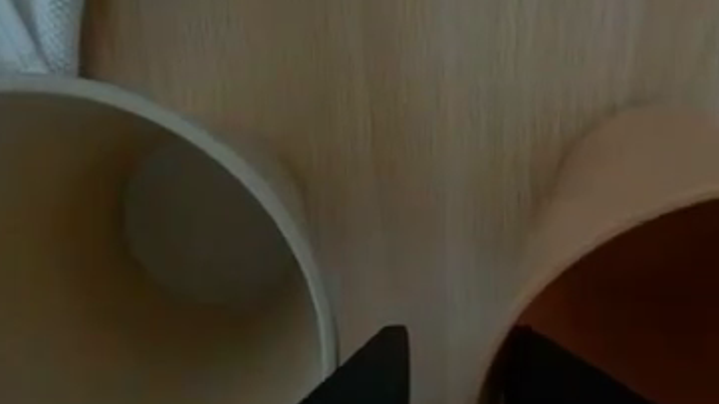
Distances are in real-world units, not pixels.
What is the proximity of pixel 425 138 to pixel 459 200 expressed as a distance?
0.073ft

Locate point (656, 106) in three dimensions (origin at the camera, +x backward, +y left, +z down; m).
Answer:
(-0.196, -0.092, -0.030)

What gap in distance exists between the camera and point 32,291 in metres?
0.135

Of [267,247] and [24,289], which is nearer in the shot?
[24,289]

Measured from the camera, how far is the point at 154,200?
0.652 feet

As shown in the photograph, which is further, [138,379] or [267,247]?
[267,247]

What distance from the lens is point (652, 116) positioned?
0.188 metres

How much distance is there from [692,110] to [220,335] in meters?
0.158

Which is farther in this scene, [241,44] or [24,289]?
[241,44]

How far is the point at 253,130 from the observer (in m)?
0.201

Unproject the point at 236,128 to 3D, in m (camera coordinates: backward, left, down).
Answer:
(-0.201, 0.037, -0.022)

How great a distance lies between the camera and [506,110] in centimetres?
19.9

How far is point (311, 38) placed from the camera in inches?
7.72

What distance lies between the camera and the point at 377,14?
19.5 centimetres

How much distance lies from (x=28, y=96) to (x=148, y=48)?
0.108 metres

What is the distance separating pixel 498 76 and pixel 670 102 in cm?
5.5

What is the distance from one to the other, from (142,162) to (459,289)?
10.5 cm

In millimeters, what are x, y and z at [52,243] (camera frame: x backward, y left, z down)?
(-146, 67, 9)

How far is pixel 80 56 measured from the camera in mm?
196

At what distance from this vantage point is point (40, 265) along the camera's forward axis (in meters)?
0.139

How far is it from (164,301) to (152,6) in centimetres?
8.5
